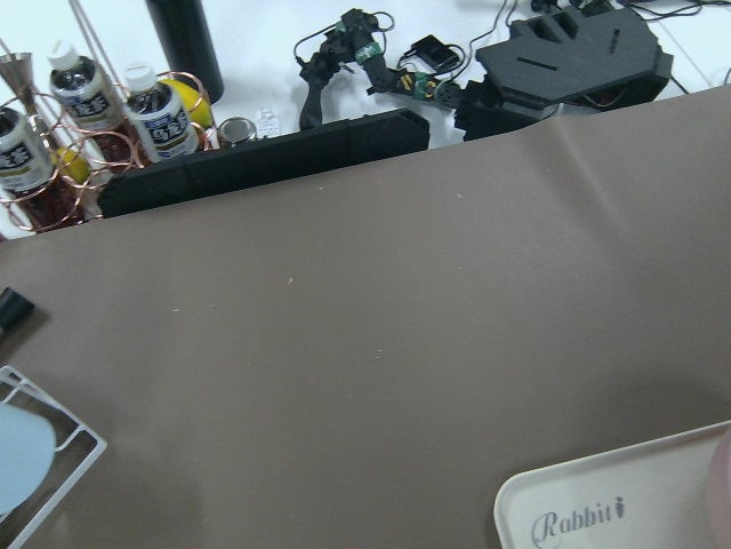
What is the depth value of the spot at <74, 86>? 59.3 centimetres
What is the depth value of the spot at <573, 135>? 66.0 centimetres
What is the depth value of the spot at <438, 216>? 60.1 centimetres
